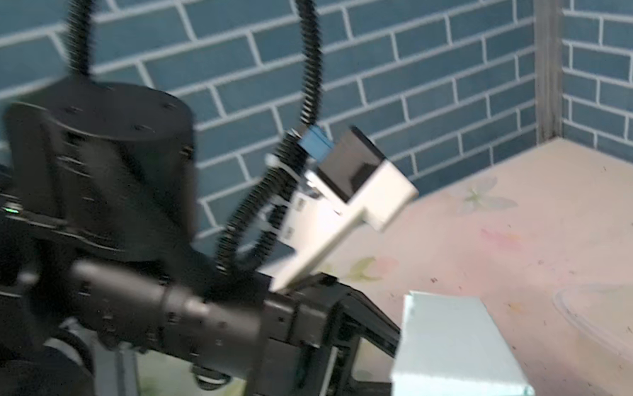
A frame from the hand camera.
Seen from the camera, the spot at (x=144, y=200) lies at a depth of 24.6 cm.
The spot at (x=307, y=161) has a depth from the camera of 28.2 cm.
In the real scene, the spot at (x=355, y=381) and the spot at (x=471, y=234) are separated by 39.8 cm, point to point.
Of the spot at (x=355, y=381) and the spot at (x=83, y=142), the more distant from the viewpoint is the spot at (x=355, y=381).
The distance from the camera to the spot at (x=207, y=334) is 26.5 cm.
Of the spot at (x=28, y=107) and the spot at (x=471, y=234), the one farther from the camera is the spot at (x=471, y=234).
